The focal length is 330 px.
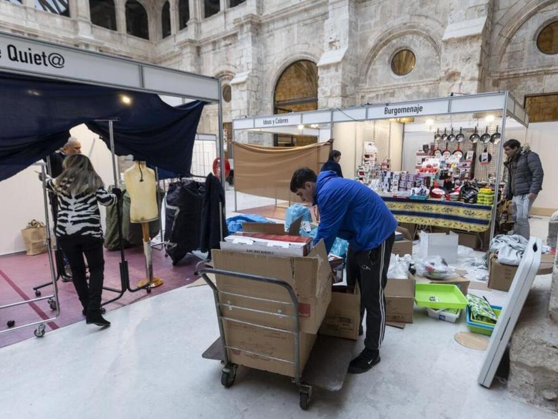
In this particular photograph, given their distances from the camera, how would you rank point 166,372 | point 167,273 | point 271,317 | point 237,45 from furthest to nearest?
point 237,45 > point 167,273 > point 166,372 > point 271,317

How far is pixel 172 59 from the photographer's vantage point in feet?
60.1

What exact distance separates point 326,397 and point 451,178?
5125 millimetres

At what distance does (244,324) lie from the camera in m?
1.96

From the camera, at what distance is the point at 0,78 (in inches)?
98.3

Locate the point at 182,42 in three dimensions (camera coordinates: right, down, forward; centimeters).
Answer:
(-493, -849, 1668)

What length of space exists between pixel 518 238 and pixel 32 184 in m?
6.83

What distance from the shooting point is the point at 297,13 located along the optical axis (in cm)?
1260

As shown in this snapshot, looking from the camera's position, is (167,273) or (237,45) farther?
(237,45)

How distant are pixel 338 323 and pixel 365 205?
88 centimetres

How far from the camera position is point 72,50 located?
102 inches

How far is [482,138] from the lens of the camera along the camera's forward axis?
25.9 ft

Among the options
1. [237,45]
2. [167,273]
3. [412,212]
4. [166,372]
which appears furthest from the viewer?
[237,45]

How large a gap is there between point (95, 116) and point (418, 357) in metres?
3.49

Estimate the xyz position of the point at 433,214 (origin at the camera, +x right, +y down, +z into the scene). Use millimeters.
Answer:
(2501, 87, 5354)

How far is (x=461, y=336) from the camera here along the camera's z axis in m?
2.72

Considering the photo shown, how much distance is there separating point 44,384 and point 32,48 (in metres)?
2.36

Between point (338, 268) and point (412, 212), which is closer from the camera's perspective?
point (338, 268)

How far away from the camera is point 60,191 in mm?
2627

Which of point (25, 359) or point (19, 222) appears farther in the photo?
point (19, 222)

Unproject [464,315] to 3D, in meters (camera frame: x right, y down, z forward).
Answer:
(1.73, 0.99, 3.08)

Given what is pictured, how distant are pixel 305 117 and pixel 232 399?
18.6 ft

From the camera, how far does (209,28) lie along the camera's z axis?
16020 millimetres
